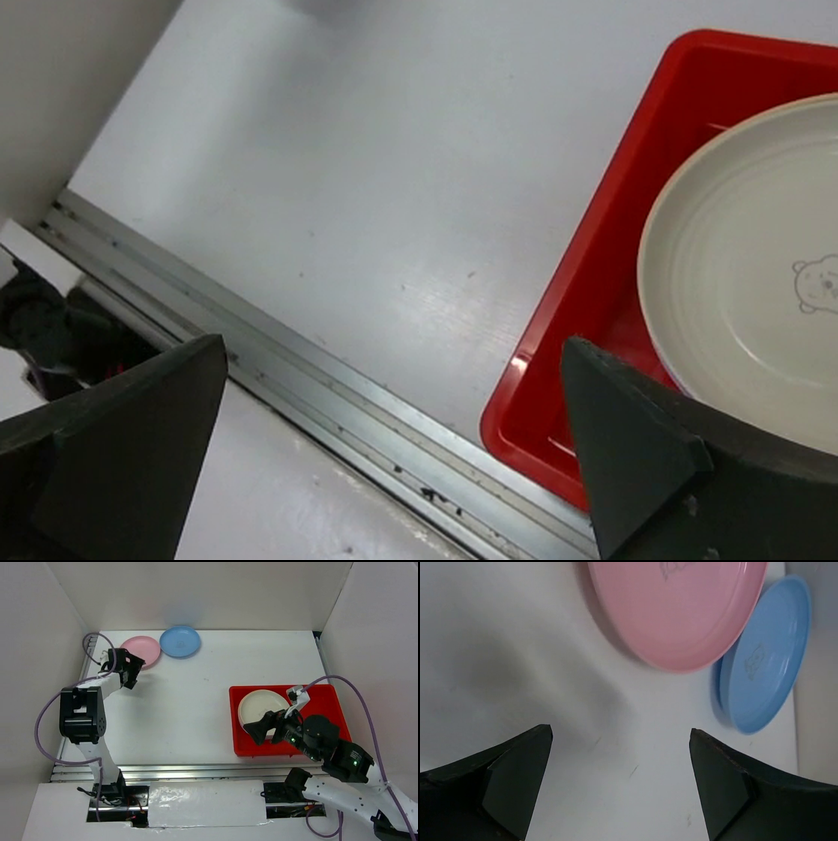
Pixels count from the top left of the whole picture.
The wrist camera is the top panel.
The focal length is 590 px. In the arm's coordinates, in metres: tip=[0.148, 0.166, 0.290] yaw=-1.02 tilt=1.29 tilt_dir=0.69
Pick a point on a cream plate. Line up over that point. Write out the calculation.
Cream plate: at (775, 295)
Going straight down, the gripper lands at: (590, 450)
Gap right in the picture ~ 0.116 m
Gap up in the picture ~ 0.072 m
Picture right, in the arm's axes = (cos(yaw), sin(yaw)) = (cos(-1.02), sin(-1.02)) = (0.523, -0.852)
Picture up, in the arm's axes = (-sin(yaw), cos(yaw)) = (0.852, 0.523)
Move = gap right * picture right + gap up * picture up = 0.116 * (0.523, -0.852) + 0.072 * (0.852, 0.523) = (0.122, -0.061) m
New position = tip + move = (0.148, 0.166) + (0.122, -0.061) = (0.270, 0.105) m
Length of the move = sqrt(0.122**2 + (-0.061)**2) = 0.136 m
Lined up to begin with (within 0.02 m)? 0.136 >= 0.02, so no
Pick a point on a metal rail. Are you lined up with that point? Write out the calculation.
Metal rail: at (296, 371)
Going straight down, the gripper lands at: (590, 450)
Gap right in the picture ~ -0.234 m
Gap up in the picture ~ 0.073 m
Picture right, in the arm's axes = (cos(yaw), sin(yaw)) = (cos(-1.02), sin(-1.02)) = (0.523, -0.852)
Picture up, in the arm's axes = (-sin(yaw), cos(yaw)) = (0.852, 0.523)
Move = gap right * picture right + gap up * picture up = -0.234 * (0.523, -0.852) + 0.073 * (0.852, 0.523) = (-0.060, 0.238) m
New position = tip + move = (0.148, 0.166) + (-0.060, 0.238) = (0.088, 0.404) m
Length of the move = sqrt((-0.060)**2 + 0.238**2) = 0.245 m
Lined up (within 0.02 m)? 0.245 >= 0.02, so no
